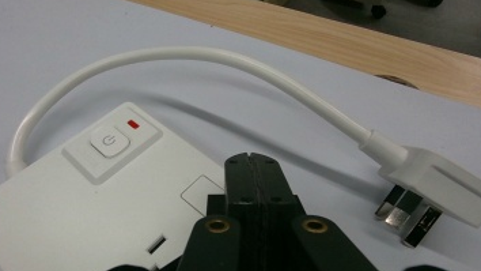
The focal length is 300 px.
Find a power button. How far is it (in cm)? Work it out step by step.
Pixel: (112, 140)
Opposite edges: (99, 152), (117, 130)
Apparent size = √((117 − 99)² + (152 − 130)²) = 28 px
Physical size ≈ 1.3 cm
Depth = focal length × physical size / apparent size = 300 × 1.3 / 28 = 13.9 cm
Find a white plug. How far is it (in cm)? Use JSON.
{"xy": [435, 194], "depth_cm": 11.3}
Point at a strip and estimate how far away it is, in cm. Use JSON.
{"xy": [72, 226], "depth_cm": 11.2}
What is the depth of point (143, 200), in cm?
11.8
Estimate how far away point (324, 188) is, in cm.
15.0
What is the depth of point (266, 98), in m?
0.190
